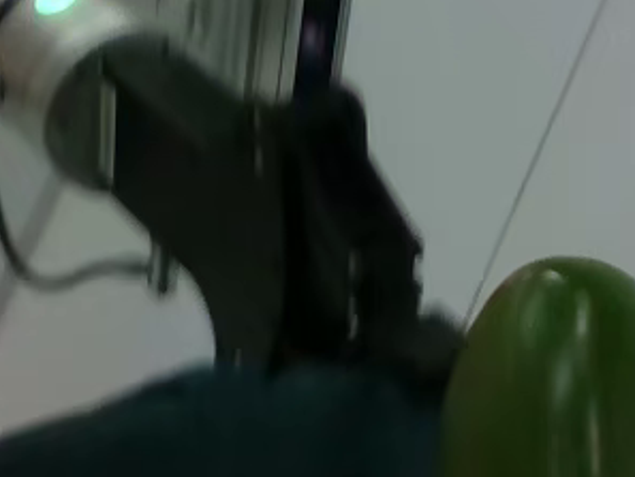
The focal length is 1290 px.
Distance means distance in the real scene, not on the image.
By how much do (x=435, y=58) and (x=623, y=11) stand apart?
0.16 meters

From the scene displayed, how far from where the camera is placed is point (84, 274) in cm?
118.3

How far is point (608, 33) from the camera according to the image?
70.8 cm

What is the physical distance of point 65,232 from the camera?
1.29 m

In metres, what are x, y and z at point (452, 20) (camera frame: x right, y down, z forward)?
(0.088, -0.143, 0.843)

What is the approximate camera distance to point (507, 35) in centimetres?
78.3

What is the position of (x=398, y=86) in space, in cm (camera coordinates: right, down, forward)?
(5.4, -10.2, 86.2)

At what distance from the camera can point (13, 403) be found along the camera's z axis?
47.03 inches

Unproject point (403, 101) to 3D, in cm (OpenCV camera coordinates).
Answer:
(5.6, -9.0, 84.9)

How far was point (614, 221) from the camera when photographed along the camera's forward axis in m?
0.64

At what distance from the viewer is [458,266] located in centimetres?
73.1

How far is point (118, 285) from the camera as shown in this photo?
1107 mm

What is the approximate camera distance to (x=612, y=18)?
0.71 metres
